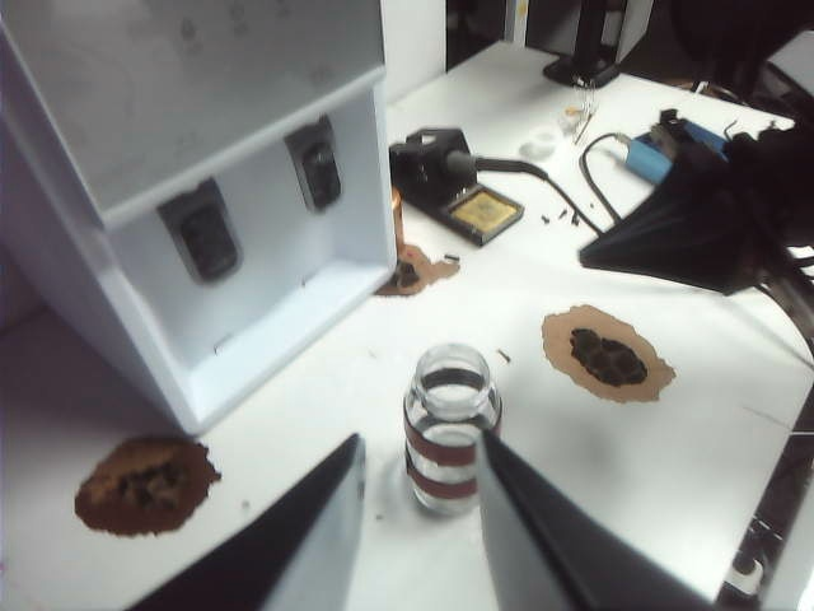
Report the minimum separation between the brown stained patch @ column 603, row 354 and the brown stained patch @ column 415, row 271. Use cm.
10.3 centimeters.
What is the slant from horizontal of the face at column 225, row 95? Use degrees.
87°.
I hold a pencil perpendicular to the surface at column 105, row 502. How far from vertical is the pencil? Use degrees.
0°.
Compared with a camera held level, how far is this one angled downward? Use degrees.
47°.
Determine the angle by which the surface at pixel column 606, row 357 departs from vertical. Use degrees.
90°.
